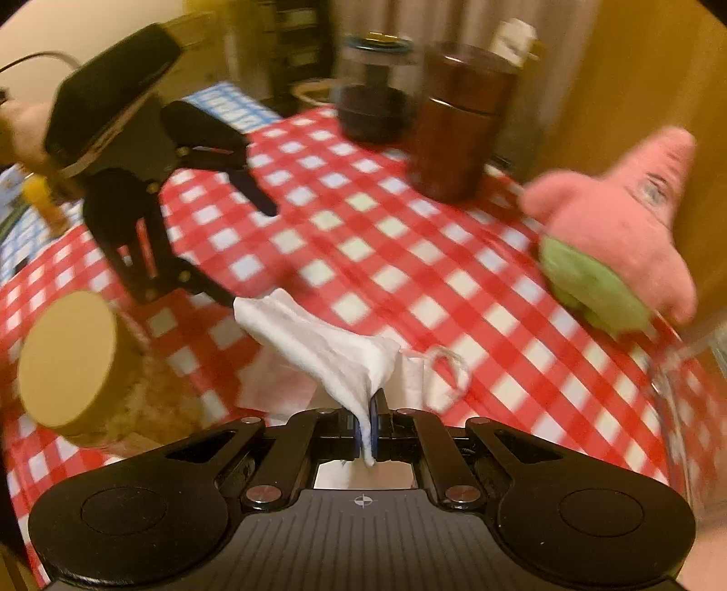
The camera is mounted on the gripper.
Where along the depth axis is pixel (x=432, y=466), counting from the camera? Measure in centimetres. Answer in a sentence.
I'd say 6.6 cm.
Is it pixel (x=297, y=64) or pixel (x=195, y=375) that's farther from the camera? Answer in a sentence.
That would be pixel (x=297, y=64).
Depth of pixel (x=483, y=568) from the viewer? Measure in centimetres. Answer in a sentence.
The depth is 3.8 cm.
